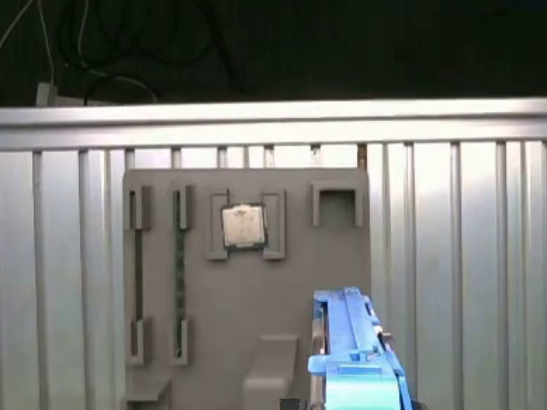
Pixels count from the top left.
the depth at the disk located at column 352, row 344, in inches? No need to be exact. 6 in
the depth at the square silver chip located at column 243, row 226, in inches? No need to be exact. 18 in
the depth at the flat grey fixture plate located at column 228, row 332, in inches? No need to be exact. 19 in
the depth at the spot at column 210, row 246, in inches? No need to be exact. 18 in
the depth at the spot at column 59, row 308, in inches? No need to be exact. 19 in
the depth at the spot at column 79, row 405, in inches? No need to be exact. 19 in
